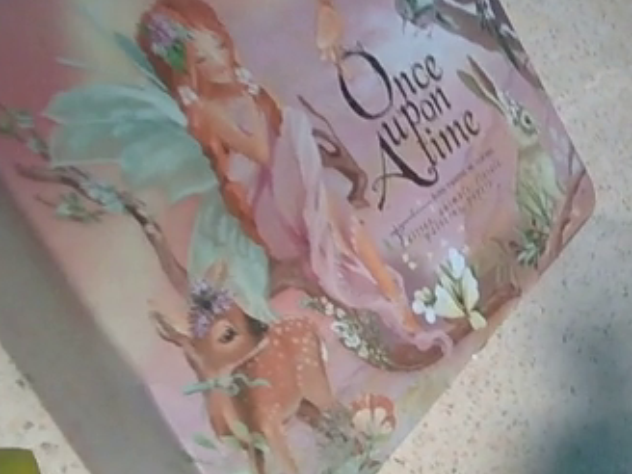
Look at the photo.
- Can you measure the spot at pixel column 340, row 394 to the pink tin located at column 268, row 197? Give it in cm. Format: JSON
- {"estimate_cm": 6.7}
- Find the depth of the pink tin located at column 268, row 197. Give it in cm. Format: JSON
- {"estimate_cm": 24.2}
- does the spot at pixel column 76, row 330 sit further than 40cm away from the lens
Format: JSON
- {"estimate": false}
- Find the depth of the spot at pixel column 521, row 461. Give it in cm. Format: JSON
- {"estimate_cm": 41.1}
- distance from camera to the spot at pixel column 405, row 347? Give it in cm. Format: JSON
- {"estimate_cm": 26.5}
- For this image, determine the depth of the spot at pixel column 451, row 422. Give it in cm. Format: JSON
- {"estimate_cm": 38.7}
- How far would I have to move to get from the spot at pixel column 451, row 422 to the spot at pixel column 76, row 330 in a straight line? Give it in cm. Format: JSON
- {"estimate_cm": 23.0}
